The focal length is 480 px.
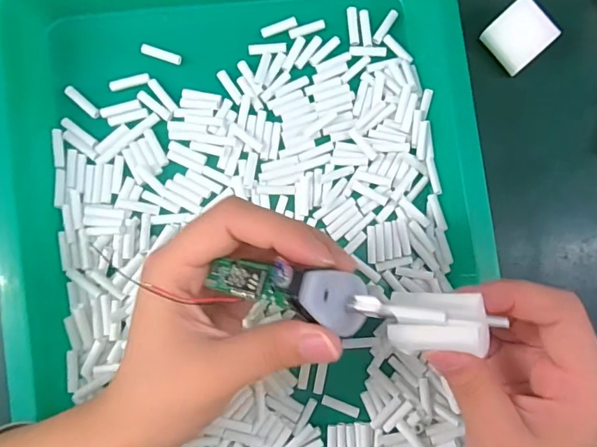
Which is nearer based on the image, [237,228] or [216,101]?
[237,228]

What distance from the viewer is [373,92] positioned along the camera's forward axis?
11.63 inches

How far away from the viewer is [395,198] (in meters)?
0.286

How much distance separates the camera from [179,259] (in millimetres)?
184

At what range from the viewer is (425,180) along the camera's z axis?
28.8 centimetres

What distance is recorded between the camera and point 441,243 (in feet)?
0.920

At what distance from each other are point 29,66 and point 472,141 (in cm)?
25.1

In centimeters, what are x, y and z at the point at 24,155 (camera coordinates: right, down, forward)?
(-14.7, -3.6, 28.0)

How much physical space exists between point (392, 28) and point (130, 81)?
6.36 inches

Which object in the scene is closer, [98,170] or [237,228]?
[237,228]

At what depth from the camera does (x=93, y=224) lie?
28.8 centimetres

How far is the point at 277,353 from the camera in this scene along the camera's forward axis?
0.167 meters

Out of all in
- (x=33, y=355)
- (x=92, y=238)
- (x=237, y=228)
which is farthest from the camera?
(x=92, y=238)

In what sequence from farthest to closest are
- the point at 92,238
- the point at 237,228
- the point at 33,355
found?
the point at 92,238 > the point at 33,355 > the point at 237,228

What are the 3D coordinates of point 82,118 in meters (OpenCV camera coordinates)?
(-0.124, -0.061, 0.299)

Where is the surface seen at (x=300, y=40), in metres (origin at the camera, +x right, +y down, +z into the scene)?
(0.003, -0.111, 0.302)

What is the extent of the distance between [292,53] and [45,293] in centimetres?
19.6

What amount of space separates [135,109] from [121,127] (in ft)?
0.044

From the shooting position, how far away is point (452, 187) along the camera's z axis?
277mm

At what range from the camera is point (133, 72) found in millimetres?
302

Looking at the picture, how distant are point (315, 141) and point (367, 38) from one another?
7.3cm

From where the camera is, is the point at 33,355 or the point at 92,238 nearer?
the point at 33,355

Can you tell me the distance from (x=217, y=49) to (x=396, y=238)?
157 mm
